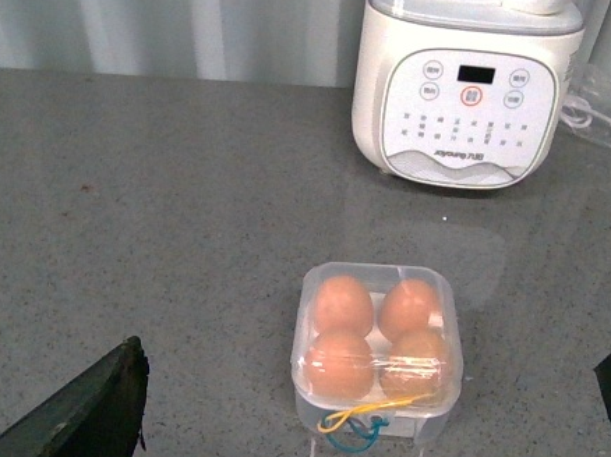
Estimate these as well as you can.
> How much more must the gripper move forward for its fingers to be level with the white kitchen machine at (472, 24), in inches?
I'd say 16.8 inches.
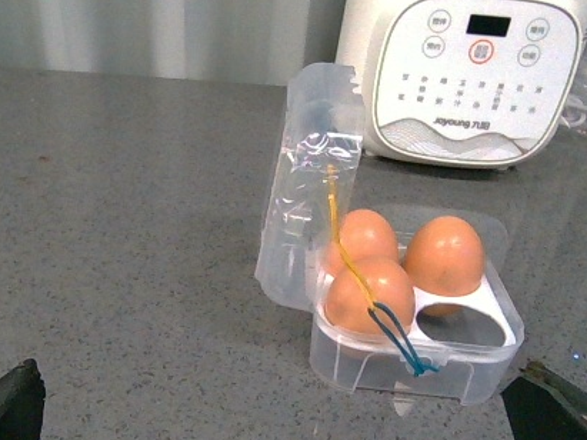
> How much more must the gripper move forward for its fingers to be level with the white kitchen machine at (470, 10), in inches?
I'd say 16.0 inches.
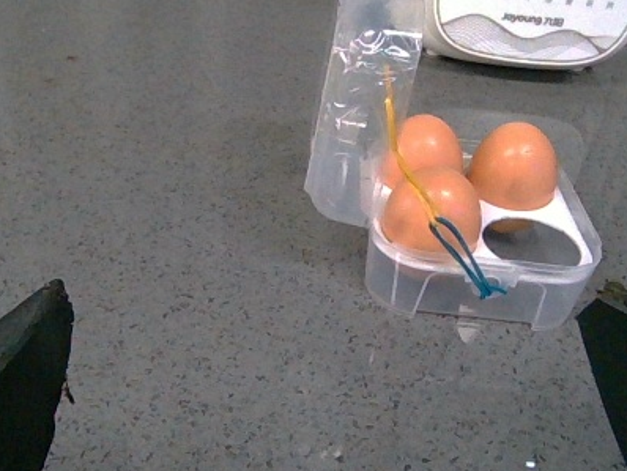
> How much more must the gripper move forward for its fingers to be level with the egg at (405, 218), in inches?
I'd say 5.9 inches.
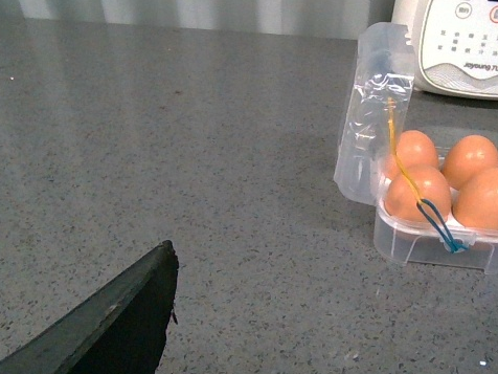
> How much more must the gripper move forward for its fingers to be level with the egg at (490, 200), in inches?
I'd say 5.6 inches.
